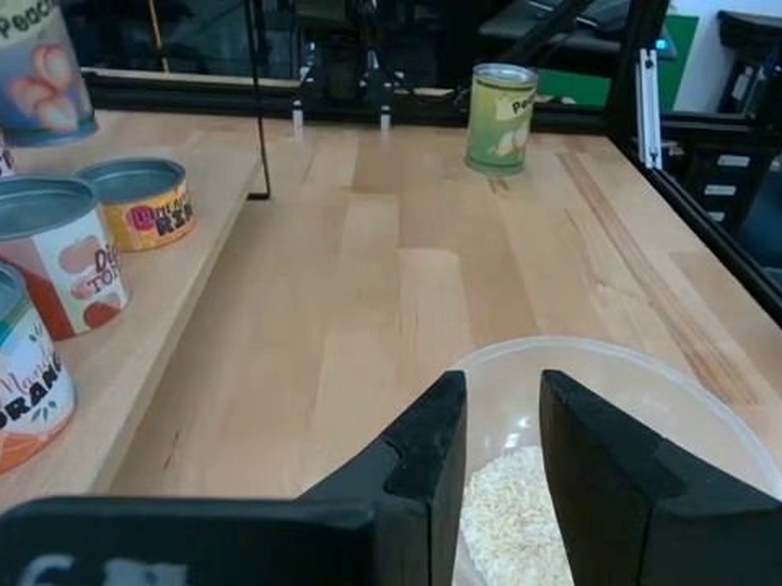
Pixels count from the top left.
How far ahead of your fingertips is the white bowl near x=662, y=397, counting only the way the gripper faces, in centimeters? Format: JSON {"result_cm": 13.5}
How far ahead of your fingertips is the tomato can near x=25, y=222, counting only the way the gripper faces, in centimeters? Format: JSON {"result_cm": 13.5}
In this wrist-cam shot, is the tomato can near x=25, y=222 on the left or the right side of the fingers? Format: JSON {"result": "left"}
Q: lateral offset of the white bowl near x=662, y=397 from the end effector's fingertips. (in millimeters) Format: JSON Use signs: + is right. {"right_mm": 95}
